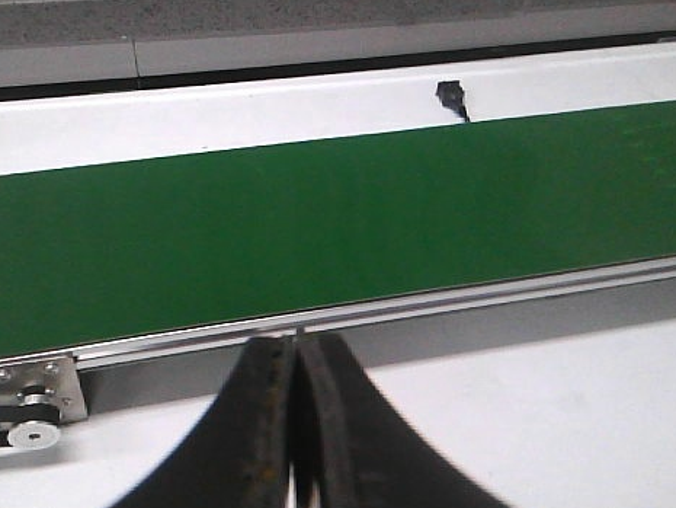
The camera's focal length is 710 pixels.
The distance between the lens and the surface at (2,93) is 628 millimetres.
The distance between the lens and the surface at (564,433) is 451 millimetres.
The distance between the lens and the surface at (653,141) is 529 millimetres.
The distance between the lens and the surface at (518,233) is 460 millimetres.
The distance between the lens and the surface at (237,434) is 86 millimetres.
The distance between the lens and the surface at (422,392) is 461 millimetres.
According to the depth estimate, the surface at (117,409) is 434 millimetres from the camera.
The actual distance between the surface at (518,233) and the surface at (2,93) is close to 470 millimetres.
